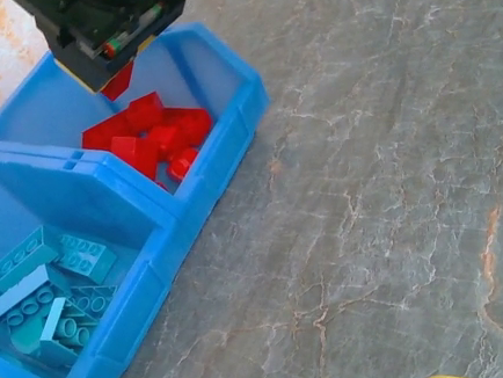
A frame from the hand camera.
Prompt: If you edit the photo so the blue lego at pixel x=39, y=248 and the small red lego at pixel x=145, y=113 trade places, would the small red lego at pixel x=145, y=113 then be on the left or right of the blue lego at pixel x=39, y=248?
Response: left

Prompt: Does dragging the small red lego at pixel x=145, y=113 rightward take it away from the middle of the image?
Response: no

